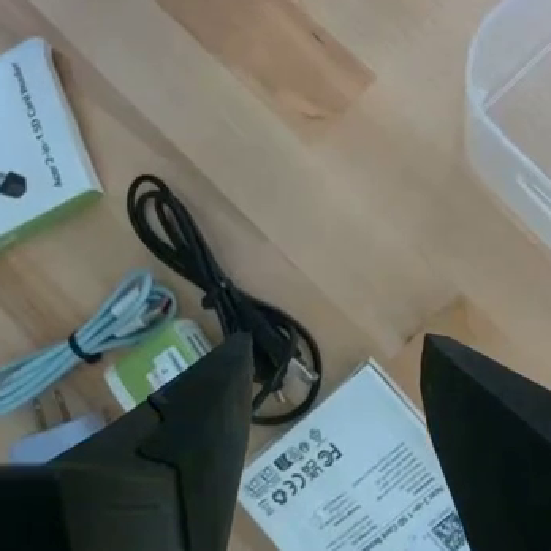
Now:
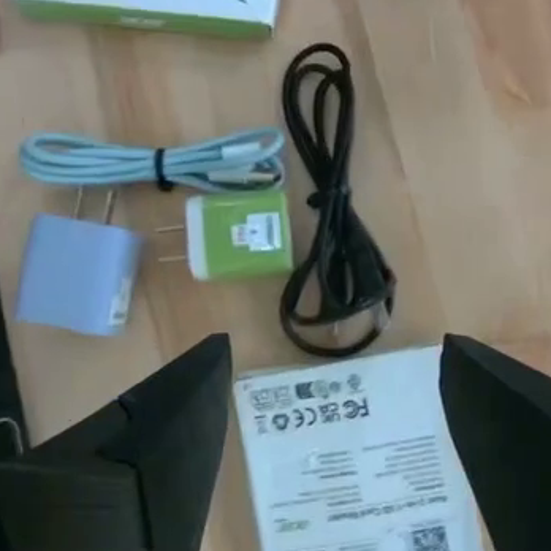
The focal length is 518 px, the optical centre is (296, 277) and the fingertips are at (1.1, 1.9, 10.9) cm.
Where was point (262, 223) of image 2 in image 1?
[167, 360]
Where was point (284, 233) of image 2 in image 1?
[187, 356]
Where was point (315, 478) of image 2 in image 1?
[332, 528]
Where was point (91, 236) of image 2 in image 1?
[58, 441]
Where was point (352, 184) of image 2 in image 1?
[227, 272]
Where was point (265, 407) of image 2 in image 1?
[261, 492]
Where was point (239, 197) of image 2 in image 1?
[139, 348]
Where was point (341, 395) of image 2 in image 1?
[312, 450]
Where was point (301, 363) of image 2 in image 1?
[269, 440]
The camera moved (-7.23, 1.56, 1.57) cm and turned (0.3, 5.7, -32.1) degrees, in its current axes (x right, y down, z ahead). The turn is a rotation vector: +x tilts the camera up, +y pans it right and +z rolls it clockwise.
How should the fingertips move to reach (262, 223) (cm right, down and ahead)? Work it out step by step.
In image 1: (167, 360)
Lens distortion: small
Without the rotation = (167, 360) rotated by (-0.3, -5.7, 32.1) degrees = (87, 267)
Parallax in x = 87 - 262 = -175 px
Pixels from centre = 87 - 296 = -209 px
Depth = (focal length · move right - pixels from centre · move ahead) / parallax = (518 · (-7.23) - (-209) · 1.57) / (-175) = (-3745.14 - (-328.13)) / (-175) = -3417.01 / (-175) = 19.5 cm
Right of the camera = (x - centre x) · depth / focal length = (262 - 296) · 19.5 / 518 = -1.3 cm
Down from the camera = (y - centre y) · depth / focal length = (223 - 277) · 19.5 / 518 = -2.0 cm
Offset = (right, down, depth) - fingertips = (-1.3, -2.0, 19.5) - (1.1, 1.9, 10.9) = (-2.4, -3.9, 8.6) cm
Would the fingertips close on that exact spot? no
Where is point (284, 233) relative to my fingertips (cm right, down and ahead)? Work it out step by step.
In image 1: (187, 356)
Lens distortion: small
Without the rotation = (187, 356) rotated by (-0.3, -5.7, 32.1) degrees = (107, 275)
Parallax in x = 107 - 284 = -177 px
Pixels from centre = 107 - 296 = -189 px
Depth = (focal length · move right - pixels from centre · move ahead) / parallax = (518 · (-7.23) - (-189) · 1.57) / (-177) = (-3745.14 - (-296.73)) / (-177) = -3448.41 / (-177) = 19.5 cm
Right of the camera = (x - centre x) · depth / focal length = (284 - 296) · 19.5 / 518 = -0.5 cm
Down from the camera = (y - centre y) · depth / focal length = (233 - 277) · 19.5 / 518 = -1.7 cm
Offset = (right, down, depth) - fingertips = (-0.5, -1.7, 19.5) - (1.1, 1.9, 10.9) = (-1.6, -3.6, 8.6) cm
Would the fingertips close on that exact spot? no
